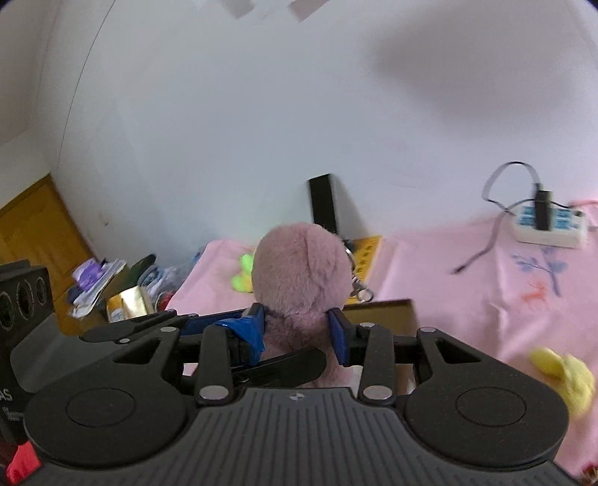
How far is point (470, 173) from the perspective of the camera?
49.3cm

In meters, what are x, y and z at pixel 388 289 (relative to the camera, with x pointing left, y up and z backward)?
(-0.176, -0.093, -0.521)

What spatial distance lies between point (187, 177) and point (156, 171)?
18.0cm

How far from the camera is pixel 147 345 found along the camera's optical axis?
0.076m

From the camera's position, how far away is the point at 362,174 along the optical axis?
2.027 feet

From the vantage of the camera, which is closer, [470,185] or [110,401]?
[110,401]

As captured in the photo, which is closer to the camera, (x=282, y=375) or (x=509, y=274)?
(x=282, y=375)

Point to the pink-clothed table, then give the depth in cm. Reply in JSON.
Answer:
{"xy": [448, 261], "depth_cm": 49.7}

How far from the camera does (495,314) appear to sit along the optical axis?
0.336 m

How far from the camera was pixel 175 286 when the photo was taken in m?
0.952

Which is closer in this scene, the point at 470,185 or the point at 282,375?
the point at 282,375

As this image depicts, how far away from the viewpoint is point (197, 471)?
0.107 feet

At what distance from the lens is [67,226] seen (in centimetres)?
191.3

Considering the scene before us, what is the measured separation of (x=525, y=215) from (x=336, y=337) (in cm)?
54.7

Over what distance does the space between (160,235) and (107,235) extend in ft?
2.535

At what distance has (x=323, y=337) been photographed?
0.430 ft

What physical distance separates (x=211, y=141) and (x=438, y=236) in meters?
0.664

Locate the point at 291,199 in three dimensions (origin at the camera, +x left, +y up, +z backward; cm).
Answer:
(2.0, 11.6, -75.2)
